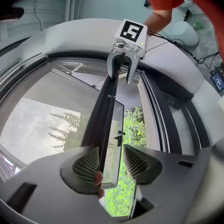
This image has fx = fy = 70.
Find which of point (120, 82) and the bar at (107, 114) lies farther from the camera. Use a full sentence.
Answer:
Measured from the camera, the farther of point (120, 82) and the bar at (107, 114) is point (120, 82).
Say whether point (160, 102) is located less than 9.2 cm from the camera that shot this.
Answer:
no
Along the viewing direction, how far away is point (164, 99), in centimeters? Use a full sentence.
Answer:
Point (164, 99) has a depth from the camera of 25.2 cm.
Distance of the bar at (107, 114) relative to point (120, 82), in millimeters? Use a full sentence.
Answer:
A straight line from point (120, 82) to the bar at (107, 114) would be 454 mm long.
